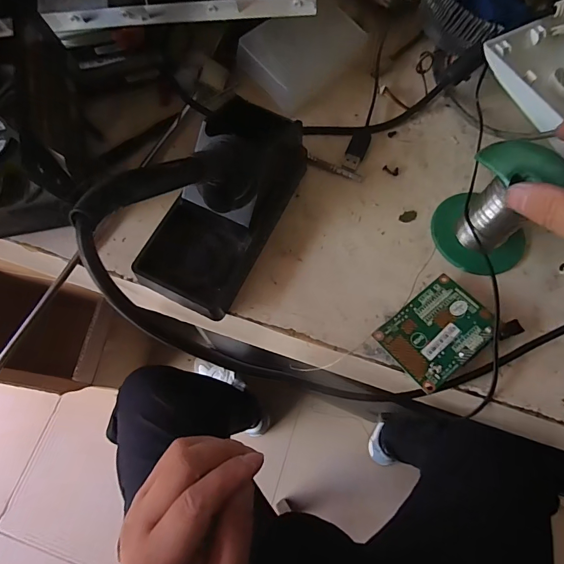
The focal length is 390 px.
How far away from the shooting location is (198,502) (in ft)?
0.68

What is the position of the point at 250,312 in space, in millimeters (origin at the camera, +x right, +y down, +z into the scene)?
(-23, 22, 283)

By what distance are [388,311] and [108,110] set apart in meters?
0.29

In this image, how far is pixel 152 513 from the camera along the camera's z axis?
216 mm

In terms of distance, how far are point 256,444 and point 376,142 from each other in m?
0.80

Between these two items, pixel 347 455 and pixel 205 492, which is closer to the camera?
pixel 205 492

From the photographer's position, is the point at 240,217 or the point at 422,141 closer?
the point at 240,217

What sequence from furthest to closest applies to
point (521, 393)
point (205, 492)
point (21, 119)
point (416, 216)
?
point (416, 216), point (521, 393), point (21, 119), point (205, 492)

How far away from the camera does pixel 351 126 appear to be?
33.7 centimetres

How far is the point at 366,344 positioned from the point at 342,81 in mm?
239

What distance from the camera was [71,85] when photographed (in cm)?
29.7

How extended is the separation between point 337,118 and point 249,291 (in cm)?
17.6

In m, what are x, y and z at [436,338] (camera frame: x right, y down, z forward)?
(0.104, 0.038, 0.268)

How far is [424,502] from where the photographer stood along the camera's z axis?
1.694 feet

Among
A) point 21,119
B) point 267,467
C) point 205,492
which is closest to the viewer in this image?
point 205,492

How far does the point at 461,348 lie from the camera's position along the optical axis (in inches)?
10.37

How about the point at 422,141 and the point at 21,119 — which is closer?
the point at 21,119

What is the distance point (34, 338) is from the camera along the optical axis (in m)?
0.60

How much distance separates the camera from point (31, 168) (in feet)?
0.80

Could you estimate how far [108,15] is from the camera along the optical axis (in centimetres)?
29.9

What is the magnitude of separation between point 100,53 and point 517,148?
0.33 meters

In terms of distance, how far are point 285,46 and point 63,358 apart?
0.58 metres

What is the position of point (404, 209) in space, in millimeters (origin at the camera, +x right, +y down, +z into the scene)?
(99, -59, 316)
